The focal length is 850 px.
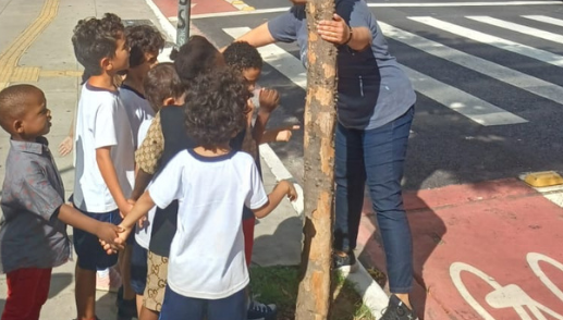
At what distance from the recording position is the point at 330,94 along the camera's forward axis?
378cm

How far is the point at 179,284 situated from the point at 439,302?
2142mm

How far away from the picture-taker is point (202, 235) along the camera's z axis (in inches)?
129

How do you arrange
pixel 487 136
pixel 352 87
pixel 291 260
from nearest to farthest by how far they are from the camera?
1. pixel 352 87
2. pixel 291 260
3. pixel 487 136

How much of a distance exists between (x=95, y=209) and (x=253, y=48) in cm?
109

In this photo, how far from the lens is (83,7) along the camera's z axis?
56.7 ft

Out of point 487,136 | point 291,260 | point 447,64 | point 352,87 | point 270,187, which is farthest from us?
point 447,64

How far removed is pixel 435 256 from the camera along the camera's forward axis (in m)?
5.58

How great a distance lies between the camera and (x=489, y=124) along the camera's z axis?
8590 mm

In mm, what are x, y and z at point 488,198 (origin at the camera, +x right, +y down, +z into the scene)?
(1608, 302, 6655)

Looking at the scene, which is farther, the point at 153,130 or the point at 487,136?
the point at 487,136

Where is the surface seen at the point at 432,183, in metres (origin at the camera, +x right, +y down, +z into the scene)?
(1.25, 0.19, 7.04)

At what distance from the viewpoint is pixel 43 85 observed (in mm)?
9724

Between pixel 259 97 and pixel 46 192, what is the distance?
43.1 inches

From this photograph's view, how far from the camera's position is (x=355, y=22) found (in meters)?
4.06

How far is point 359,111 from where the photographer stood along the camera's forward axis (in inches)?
173

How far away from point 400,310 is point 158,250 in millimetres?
1382

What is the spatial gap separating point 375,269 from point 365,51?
1.69 m

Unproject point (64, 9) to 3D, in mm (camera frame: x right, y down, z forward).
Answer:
(-4341, -3022, 16820)

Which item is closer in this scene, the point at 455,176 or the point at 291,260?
the point at 291,260

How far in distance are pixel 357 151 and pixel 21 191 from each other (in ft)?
6.49

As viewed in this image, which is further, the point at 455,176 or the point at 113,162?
the point at 455,176

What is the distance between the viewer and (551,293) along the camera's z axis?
5046mm
